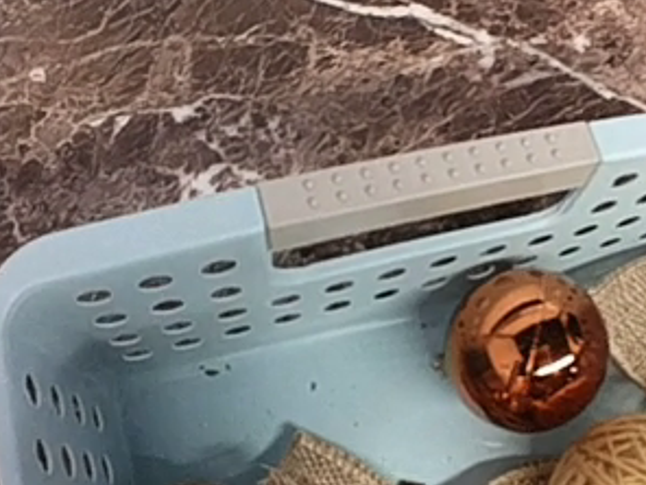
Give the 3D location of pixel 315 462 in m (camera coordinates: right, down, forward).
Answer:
(-0.003, 0.063, 0.212)

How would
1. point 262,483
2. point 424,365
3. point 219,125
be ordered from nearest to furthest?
1. point 262,483
2. point 424,365
3. point 219,125

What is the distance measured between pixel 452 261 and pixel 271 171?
7.9 centimetres

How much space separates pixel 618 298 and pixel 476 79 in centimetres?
9.8

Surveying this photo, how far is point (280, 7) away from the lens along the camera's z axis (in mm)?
279

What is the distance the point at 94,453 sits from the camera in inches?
7.39

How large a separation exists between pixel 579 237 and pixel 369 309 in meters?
0.066

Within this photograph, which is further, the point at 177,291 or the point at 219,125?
the point at 219,125

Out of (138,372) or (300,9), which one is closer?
(138,372)

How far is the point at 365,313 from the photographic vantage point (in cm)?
22.4

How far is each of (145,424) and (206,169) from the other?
0.288 feet

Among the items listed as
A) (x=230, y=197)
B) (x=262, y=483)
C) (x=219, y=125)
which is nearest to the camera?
(x=230, y=197)

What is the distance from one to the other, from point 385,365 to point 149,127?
11.6cm

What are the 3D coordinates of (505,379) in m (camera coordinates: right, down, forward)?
(0.048, 0.037, 0.194)

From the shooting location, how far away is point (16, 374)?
14.8cm

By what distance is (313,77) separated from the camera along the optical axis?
0.268 meters

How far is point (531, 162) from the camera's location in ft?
0.537

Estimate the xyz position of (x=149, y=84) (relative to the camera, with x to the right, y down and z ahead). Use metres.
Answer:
(-0.064, -0.057, 0.265)

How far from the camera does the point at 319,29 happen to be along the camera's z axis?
0.903 ft

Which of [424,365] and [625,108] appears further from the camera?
[625,108]

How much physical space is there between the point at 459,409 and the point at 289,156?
10.2 cm

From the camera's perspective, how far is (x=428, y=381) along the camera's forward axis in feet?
0.740

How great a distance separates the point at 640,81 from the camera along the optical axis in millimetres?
274
